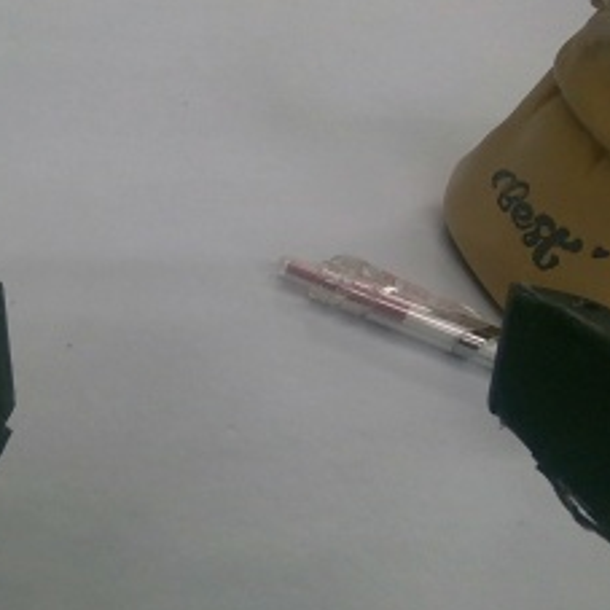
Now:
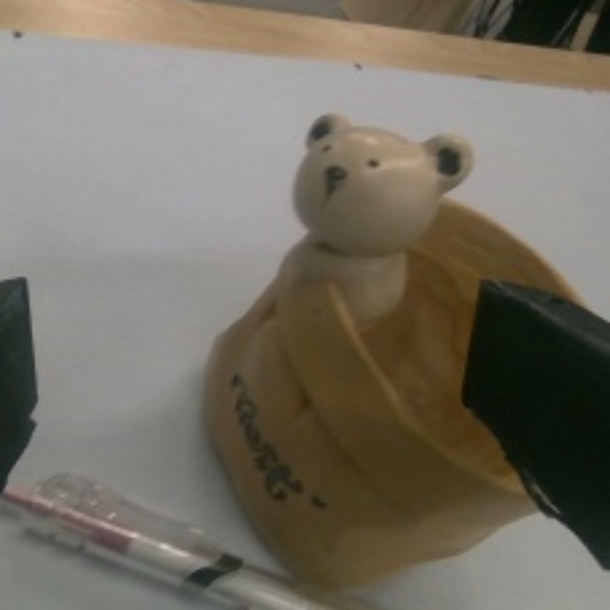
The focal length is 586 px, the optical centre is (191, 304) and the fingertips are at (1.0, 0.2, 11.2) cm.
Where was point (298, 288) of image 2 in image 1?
[590, 54]
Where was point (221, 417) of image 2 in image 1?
[474, 222]
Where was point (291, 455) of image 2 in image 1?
[569, 217]
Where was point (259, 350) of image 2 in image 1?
[533, 134]
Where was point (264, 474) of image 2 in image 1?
[533, 248]
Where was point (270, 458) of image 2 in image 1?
[544, 227]
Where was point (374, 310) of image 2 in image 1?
out of view
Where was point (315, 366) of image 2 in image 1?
out of view
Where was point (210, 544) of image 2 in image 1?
[476, 316]
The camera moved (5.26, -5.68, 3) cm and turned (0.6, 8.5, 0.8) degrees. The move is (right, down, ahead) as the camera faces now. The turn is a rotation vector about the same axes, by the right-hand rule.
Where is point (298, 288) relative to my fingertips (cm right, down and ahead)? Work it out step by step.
In image 1: (590, 54)
Lens distortion: small
With the camera's turn undone = (590, 54) rotated by (-0.6, -8.5, -0.8) degrees = (469, 77)
Disparity in y = 77 - 288 = -211 px
Pixels from centre = 77 - 304 = -227 px
Depth = (focal length · move down - pixels from centre · move ahead) / disparity = (586 · (-5.68) - (-227) · 3) / (-211) = (-3328.48 - (-681)) / (-211) = -2647.48 / (-211) = 12.5 cm
Right of the camera = (x - centre x) · depth / focal length = (298 - 191) · 12.5 / 586 = 2.3 cm
Down from the camera = (y - centre y) · depth / focal length = (288 - 304) · 12.5 / 586 = -0.3 cm
From the fingertips = (right, down, depth) - fingertips = (2.3, -0.3, 12.5) - (1.0, 0.2, 11.2) = (1.3, -0.5, 1.3) cm
Between the fingers? no
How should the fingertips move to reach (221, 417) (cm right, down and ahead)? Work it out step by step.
In image 1: (474, 222)
Lens distortion: small
With the camera's turn undone = (474, 222) rotated by (-0.6, -8.5, -0.8) degrees = (372, 230)
Disparity in y = 230 - 417 = -187 px
Pixels from centre = 230 - 304 = -74 px
Depth = (focal length · move down - pixels from centre · move ahead) / disparity = (586 · (-5.68) - (-74) · 3) / (-187) = (-3328.48 - (-222)) / (-187) = -3106.48 / (-187) = 16.6 cm
Right of the camera = (x - centre x) · depth / focal length = (221 - 191) · 16.6 / 586 = 0.8 cm
Down from the camera = (y - centre y) · depth / focal length = (417 - 304) · 16.6 / 586 = 3.2 cm
From the fingertips = (right, down, depth) - fingertips = (0.8, 3.2, 16.6) - (1.0, 0.2, 11.2) = (-0.2, 3.0, 5.4) cm
Between the fingers? no
